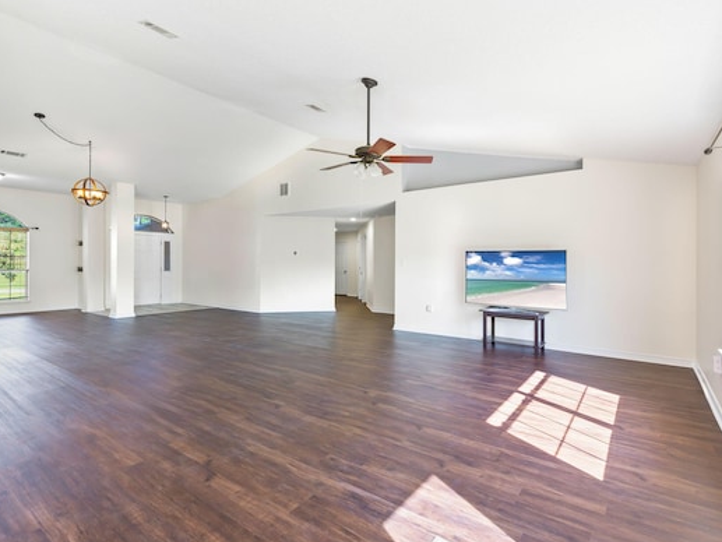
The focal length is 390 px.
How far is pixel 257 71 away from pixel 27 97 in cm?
350

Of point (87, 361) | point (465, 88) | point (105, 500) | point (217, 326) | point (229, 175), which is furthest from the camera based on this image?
point (229, 175)

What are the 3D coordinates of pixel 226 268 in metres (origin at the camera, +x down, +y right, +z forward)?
(-0.06, -3.56, 10.11)

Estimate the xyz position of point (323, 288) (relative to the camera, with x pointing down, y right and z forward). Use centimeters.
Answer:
(44, -99, 997)

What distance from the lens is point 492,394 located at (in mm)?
3818

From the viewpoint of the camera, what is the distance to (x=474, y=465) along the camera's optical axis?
2.50m

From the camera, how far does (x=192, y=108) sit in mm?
6082

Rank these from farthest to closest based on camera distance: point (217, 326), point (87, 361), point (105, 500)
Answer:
point (217, 326) > point (87, 361) > point (105, 500)

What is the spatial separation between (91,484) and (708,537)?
3.16m

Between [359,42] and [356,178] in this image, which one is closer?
[359,42]

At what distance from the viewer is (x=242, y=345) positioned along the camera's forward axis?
583cm

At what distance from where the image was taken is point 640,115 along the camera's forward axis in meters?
3.50

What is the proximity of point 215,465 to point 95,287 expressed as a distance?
918cm

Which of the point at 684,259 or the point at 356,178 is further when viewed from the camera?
the point at 356,178

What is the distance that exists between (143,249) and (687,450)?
11489 millimetres

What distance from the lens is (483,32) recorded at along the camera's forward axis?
271cm

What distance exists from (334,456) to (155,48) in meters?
4.34

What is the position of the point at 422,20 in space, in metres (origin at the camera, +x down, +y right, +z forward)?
(-1.74, 0.42, 2.70)

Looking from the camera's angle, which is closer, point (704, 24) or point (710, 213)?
point (704, 24)

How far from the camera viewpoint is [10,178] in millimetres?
7760

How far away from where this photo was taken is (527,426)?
312 cm

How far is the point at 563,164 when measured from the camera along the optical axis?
569cm

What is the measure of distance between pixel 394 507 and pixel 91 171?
29.0 ft
